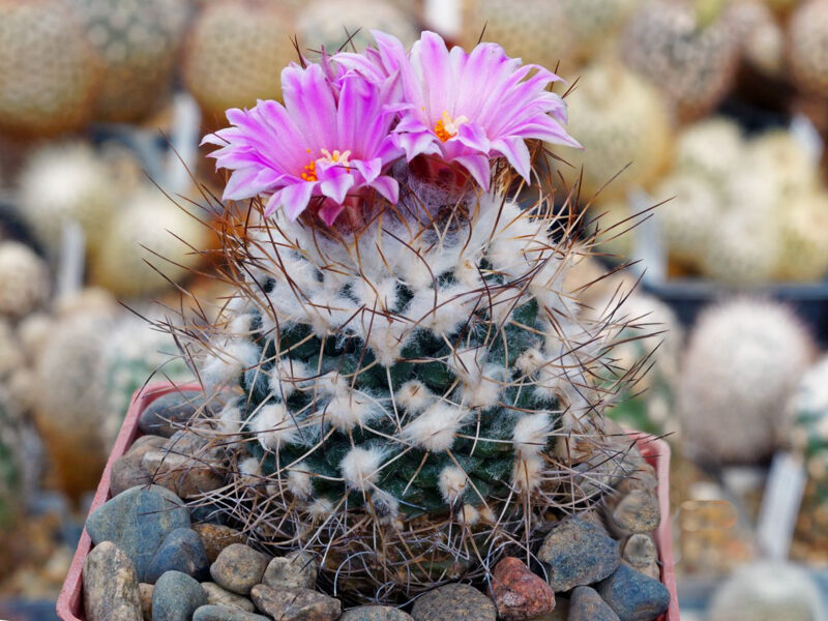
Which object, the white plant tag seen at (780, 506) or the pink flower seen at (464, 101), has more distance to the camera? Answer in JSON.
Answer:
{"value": "white plant tag"}
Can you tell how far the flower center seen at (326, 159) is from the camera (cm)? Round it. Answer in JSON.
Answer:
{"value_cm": 16}
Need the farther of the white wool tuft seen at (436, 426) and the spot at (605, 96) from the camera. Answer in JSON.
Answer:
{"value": "spot at (605, 96)"}
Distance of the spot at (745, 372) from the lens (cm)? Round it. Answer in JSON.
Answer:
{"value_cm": 35}
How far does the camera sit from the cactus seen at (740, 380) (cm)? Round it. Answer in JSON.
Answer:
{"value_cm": 35}
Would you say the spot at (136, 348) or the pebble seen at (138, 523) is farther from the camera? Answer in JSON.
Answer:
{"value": "spot at (136, 348)"}
